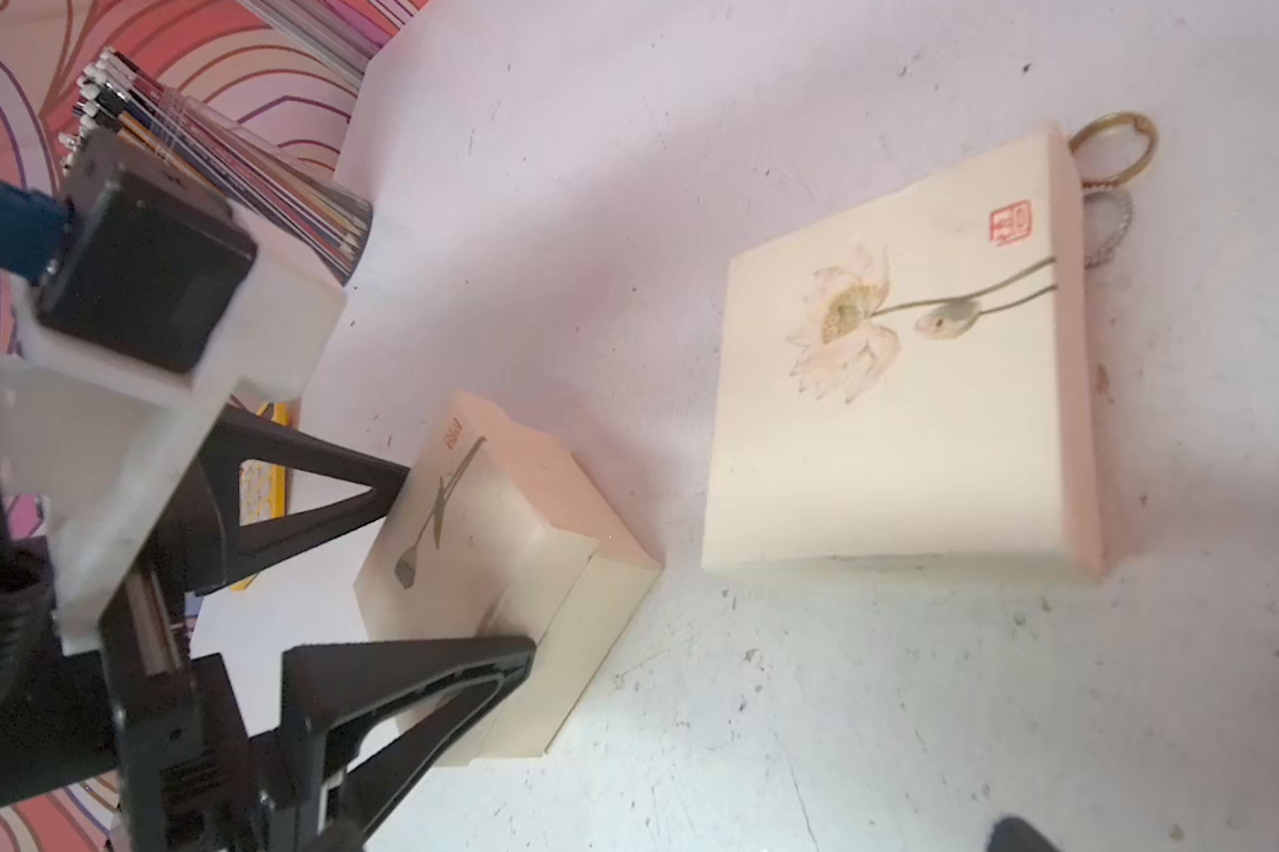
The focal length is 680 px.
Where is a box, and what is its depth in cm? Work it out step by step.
Pixel: (901, 449)
Opposite edges: (903, 190), (903, 572)
Size in pixels = 572 - 190 = 382 px
Physical size ≈ 9.1 cm
Distance from the camera = focal length · physical size / size in pixels = 680 · 9.1 / 382 = 16.2 cm
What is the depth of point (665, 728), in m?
0.221
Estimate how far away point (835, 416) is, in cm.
16.8
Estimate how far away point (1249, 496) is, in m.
0.139
